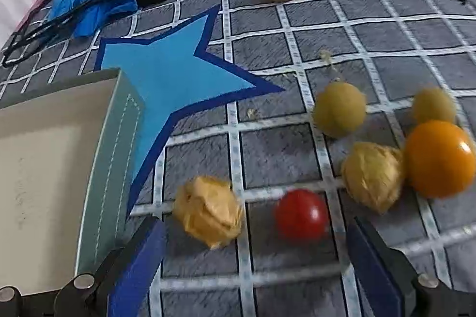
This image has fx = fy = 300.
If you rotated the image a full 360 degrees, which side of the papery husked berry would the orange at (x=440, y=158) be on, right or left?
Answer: Right.
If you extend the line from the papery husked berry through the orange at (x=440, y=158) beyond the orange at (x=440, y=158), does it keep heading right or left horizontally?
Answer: Right.
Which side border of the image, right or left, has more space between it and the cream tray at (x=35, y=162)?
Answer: Right.
